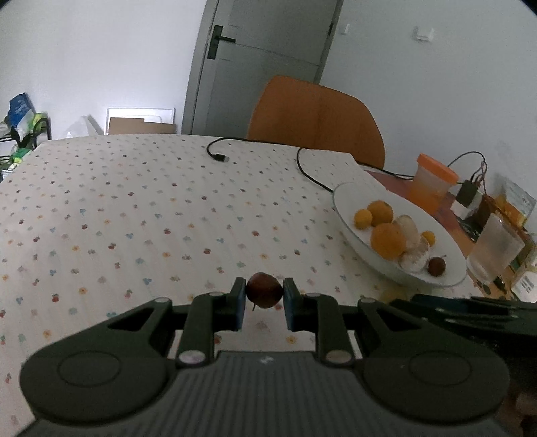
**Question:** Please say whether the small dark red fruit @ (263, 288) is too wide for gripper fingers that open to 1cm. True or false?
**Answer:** True

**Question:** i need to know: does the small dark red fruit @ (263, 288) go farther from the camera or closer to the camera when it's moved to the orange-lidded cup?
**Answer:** farther

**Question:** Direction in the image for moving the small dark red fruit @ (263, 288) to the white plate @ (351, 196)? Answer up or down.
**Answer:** up

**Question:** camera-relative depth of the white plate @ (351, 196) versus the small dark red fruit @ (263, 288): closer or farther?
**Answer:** farther

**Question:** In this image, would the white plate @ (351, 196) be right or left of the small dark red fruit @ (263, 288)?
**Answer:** right

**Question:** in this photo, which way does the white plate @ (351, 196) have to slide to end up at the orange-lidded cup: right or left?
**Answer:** right

